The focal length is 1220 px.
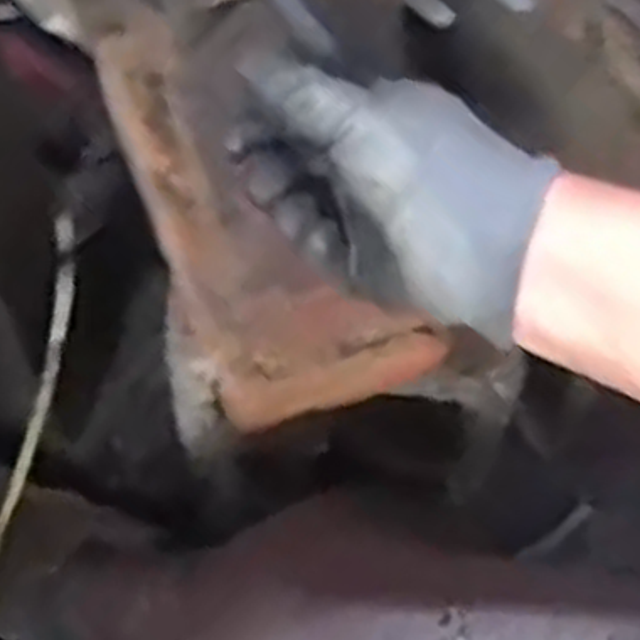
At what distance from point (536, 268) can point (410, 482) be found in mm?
355

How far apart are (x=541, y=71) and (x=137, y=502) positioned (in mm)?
476

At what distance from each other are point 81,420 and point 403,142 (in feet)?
2.009

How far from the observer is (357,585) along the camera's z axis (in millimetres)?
519

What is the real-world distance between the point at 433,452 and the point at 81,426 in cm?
34.8

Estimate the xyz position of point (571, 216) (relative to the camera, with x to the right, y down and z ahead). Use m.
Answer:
(0.083, -0.035, 0.402)

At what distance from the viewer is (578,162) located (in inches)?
29.69

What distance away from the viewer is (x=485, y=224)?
1.355 ft

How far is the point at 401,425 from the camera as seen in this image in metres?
0.729

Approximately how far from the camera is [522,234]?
1.348ft

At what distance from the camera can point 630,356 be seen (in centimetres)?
41.1

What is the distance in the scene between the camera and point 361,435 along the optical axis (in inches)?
29.02

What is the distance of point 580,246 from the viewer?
1.304 feet

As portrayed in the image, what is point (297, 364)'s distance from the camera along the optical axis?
22.49 inches

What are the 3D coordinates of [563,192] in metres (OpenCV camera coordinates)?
(0.082, -0.043, 0.408)

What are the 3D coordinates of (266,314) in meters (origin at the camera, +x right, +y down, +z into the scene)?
(-0.025, -0.003, 0.563)
